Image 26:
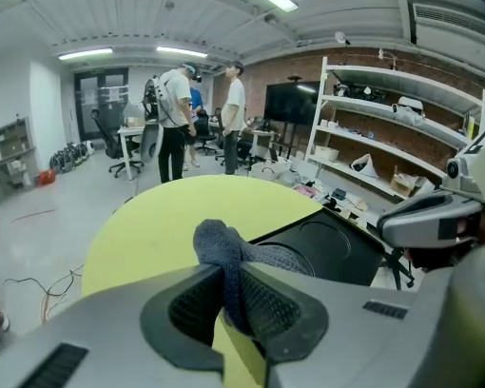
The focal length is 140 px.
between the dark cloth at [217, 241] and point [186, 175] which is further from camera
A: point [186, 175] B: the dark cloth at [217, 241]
A
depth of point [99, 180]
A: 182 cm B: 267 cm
A
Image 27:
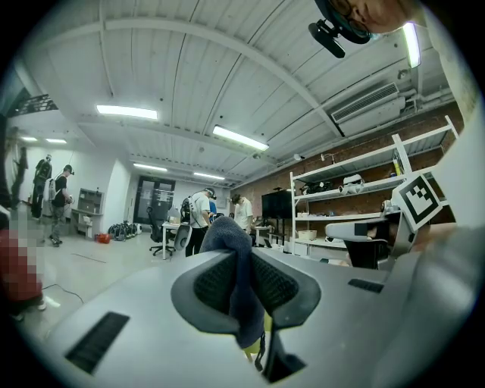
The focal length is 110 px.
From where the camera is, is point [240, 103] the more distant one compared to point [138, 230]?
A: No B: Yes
A
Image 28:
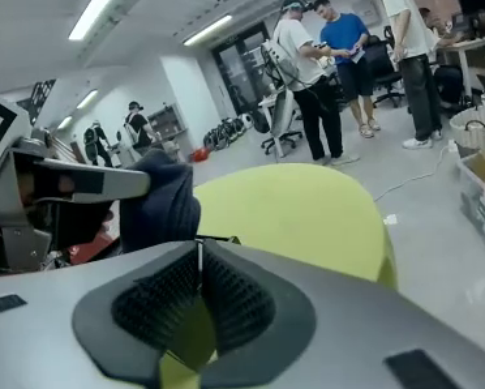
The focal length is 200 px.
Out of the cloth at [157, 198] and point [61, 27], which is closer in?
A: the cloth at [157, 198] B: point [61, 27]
A
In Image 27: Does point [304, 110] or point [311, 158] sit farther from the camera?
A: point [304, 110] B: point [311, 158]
B
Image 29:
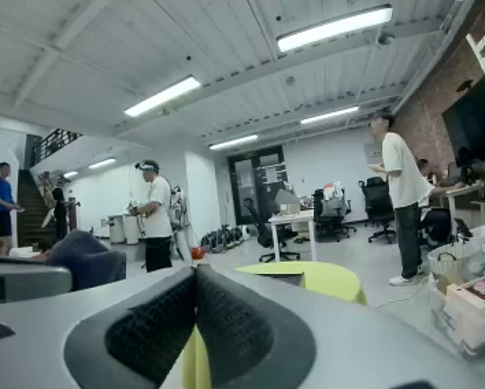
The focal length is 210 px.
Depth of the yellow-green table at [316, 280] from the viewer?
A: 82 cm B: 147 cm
A
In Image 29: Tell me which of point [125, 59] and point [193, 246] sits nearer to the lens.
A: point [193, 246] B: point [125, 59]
B
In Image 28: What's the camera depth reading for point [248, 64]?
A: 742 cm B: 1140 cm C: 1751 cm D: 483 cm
D
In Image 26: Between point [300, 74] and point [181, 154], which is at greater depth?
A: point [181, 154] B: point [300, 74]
B
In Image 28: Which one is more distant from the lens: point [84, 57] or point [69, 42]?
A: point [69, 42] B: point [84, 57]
B
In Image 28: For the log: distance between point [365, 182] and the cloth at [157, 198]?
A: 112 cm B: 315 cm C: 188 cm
C
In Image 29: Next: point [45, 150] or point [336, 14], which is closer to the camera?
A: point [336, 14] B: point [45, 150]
A
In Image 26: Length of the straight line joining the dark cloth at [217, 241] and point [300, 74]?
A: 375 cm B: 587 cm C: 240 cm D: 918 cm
A
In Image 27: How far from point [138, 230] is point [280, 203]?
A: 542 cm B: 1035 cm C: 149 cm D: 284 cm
A
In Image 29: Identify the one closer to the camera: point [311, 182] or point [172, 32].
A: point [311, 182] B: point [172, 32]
B
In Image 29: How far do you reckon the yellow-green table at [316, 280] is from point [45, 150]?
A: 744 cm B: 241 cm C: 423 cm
A
